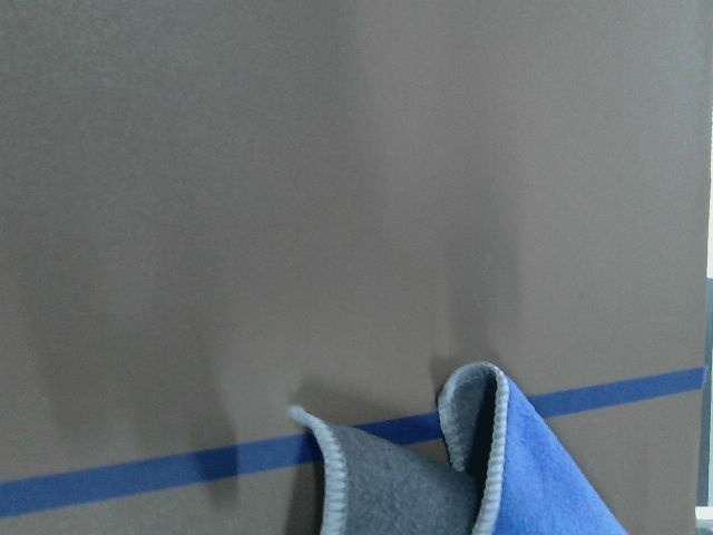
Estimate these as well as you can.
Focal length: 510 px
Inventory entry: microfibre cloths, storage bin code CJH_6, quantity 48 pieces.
Question: Estimate the real-world distance between point (457, 441) and the towel at (524, 480). Give it in inches. Roughly is fine.
Answer: 1

Question: Is point (110, 258) or is the towel at (524, 480) the farther one from the camera?
Answer: towel at (524, 480)

Question: how far between point (341, 278) and point (241, 83)
Give it in inches. Roughly is fine.
Answer: 3

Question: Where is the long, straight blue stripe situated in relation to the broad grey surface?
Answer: The blue stripe is on the grey surface.

Question: is point (457, 441) further away than 10 inches from cam
Yes or no?
Answer: no

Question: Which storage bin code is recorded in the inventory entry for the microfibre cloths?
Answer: The recorded storage bin code is CJH_6.

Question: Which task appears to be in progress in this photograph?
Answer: The task appears to be handling or folding a cloth on a flat surface.

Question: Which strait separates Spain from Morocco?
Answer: The Strait of Gibraltar separates Spain from Morocco.

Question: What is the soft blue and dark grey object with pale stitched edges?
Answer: A cloth or towel

